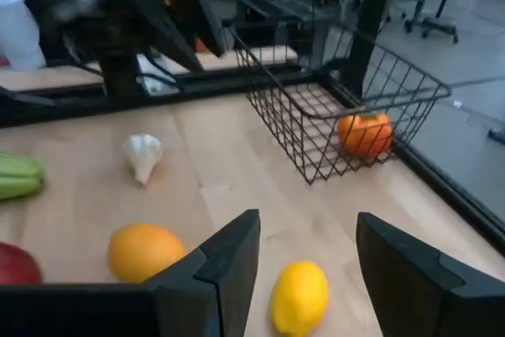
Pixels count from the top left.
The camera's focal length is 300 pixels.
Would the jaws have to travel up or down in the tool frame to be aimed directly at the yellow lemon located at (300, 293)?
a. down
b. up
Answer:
a. down
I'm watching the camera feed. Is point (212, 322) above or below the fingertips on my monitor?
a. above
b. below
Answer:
b. below
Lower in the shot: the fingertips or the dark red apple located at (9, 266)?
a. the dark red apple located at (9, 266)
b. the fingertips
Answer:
a. the dark red apple located at (9, 266)
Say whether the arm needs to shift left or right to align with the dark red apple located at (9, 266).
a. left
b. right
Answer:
a. left
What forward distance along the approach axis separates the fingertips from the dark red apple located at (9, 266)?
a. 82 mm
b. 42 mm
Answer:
a. 82 mm
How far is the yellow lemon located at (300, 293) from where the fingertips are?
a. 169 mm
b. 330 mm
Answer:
a. 169 mm
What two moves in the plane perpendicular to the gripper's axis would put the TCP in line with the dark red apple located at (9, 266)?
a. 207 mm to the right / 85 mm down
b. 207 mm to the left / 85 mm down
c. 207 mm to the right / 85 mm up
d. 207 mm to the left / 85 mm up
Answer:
b. 207 mm to the left / 85 mm down
